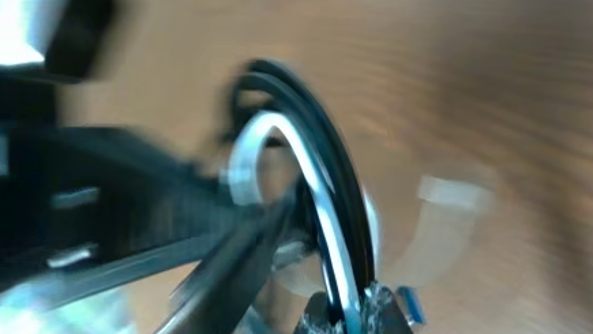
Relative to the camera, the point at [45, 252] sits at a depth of 0.167 meters.
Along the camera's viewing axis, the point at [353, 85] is 0.440 meters out.
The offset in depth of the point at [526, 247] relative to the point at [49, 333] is -0.709 meters.
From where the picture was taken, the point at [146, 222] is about 0.167 meters away.
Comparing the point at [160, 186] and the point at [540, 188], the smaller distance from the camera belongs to the point at [160, 186].
